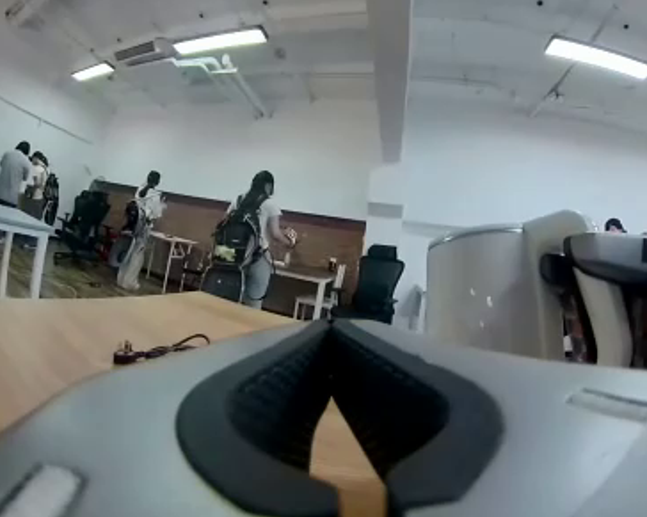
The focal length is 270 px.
1. checking depth order, the spot at pixel (169,73) or the spot at pixel (192,160) nearer the camera?
the spot at pixel (169,73)
2. the depth at the spot at pixel (491,187)? No need to be exact. Say it as you would aloud.
three hundred eight centimetres
3. Can you tell how far the spot at pixel (397,100) is from the camera? No need to be exact. Say it as you would aloud.
one hundred seventy-two centimetres
4. i need the depth for the spot at pixel (342,244)
No need to be exact. Say it as you would aloud.
three hundred fifty-nine centimetres
